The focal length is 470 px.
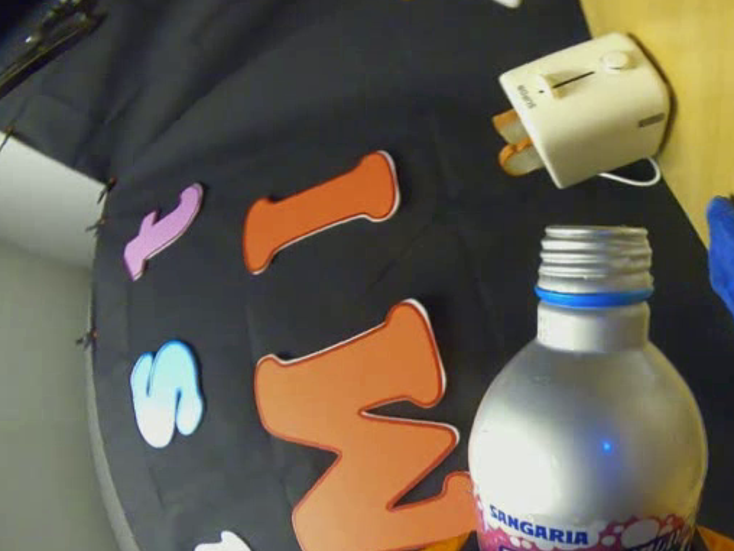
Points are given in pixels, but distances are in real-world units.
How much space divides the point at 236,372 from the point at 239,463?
165mm

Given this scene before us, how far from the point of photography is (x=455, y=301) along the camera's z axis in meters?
0.598

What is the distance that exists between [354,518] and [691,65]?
0.683m

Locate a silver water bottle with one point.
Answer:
[585, 456]

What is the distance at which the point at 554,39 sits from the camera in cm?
58.6

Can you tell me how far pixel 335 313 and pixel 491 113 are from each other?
0.394 m

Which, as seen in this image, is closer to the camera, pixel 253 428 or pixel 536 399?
pixel 536 399

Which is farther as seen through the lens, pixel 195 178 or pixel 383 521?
pixel 195 178

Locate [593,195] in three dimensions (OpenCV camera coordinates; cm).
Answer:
(30.6, -13.7, 59.2)

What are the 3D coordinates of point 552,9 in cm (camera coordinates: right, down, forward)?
(21.9, -48.4, 58.1)

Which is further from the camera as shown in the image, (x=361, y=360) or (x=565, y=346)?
(x=361, y=360)

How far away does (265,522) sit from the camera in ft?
2.041

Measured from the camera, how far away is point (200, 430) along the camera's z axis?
765 mm

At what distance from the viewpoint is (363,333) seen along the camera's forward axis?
643 mm

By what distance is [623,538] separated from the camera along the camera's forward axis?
0.072 meters

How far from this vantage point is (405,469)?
1.728 feet

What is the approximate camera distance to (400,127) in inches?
26.94

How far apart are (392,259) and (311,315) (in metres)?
0.155
